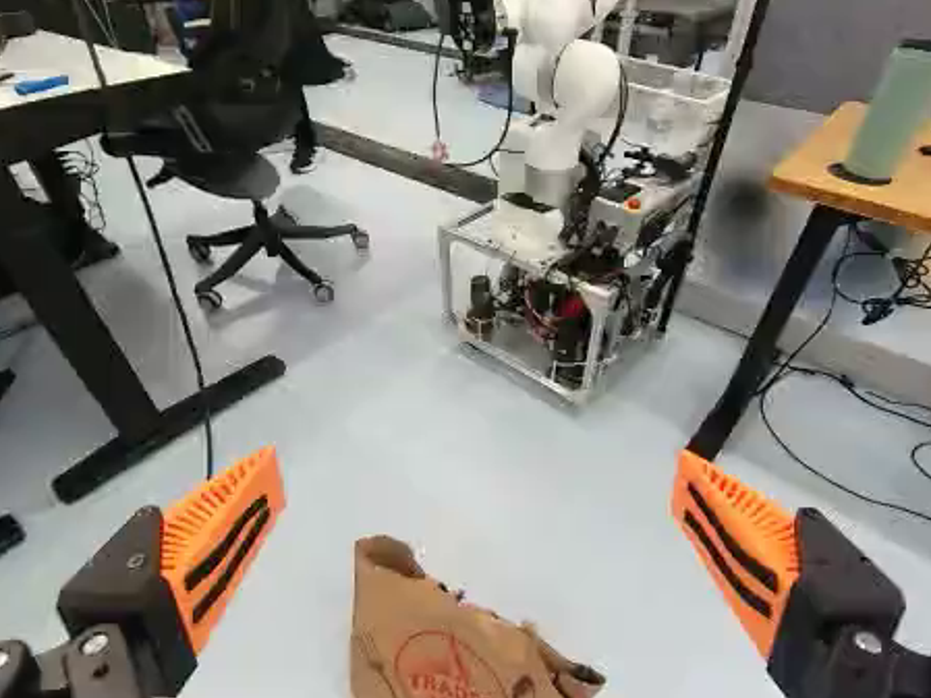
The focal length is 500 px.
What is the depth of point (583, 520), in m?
1.104
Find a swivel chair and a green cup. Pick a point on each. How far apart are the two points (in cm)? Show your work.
Swivel chair: pixel (241, 156), depth ≈ 155.6 cm
Green cup: pixel (900, 110), depth ≈ 69.3 cm
Offset in the image plane ≈ 137.8 cm
Depth offset = 155.6 - 69.3 = 86.3 cm
Straight-line distance = √(offset in the image plane² + depth offset²) = √(137.8² + 86.3²) = 162.6 cm
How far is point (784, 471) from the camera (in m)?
1.204
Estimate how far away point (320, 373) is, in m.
1.457
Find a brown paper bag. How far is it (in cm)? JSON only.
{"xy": [463, 690], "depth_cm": 69.8}
